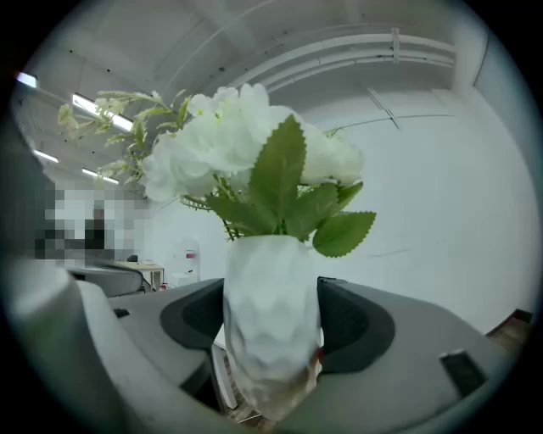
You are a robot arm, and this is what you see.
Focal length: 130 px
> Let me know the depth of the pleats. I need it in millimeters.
Not in the image
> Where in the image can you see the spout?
Not in view
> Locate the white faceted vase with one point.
<271, 321>
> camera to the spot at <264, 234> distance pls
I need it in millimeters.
About 69 millimetres
